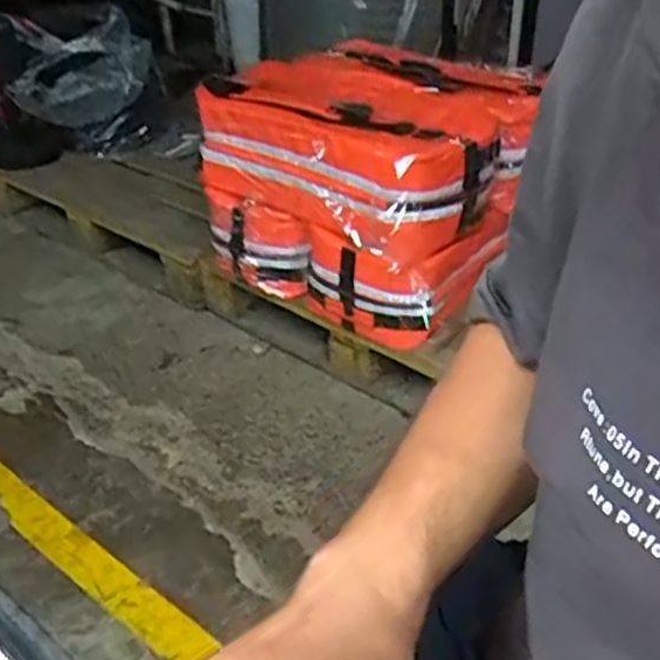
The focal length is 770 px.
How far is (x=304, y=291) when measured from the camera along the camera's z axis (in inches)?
68.52

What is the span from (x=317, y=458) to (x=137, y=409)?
451mm

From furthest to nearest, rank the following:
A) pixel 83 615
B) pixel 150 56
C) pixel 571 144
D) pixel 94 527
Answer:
pixel 150 56 → pixel 94 527 → pixel 83 615 → pixel 571 144

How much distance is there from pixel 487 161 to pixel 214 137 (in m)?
0.586

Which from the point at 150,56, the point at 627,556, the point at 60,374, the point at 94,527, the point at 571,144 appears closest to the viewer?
the point at 627,556

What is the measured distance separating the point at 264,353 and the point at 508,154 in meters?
0.737

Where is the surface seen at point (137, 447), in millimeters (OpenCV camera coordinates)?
(-415, 254, 1657)

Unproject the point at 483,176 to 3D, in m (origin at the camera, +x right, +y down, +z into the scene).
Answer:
(0.301, -0.301, 1.511)

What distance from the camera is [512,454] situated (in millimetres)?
388

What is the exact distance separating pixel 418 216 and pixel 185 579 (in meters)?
0.790

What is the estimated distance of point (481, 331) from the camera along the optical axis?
0.453m

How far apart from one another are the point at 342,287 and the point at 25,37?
1.531 m

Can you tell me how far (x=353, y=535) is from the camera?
35.1 centimetres

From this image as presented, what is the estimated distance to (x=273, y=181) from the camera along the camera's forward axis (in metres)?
1.582

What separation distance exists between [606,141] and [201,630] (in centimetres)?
125.0

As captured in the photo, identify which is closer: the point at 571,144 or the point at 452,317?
the point at 571,144

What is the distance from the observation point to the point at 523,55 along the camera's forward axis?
2.649 m

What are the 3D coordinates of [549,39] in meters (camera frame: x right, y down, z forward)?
(0.756, -1.002, 2.635)

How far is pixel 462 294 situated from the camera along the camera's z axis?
5.332 ft

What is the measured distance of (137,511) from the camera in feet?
5.004

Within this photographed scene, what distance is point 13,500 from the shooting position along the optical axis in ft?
5.089

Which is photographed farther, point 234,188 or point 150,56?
point 150,56
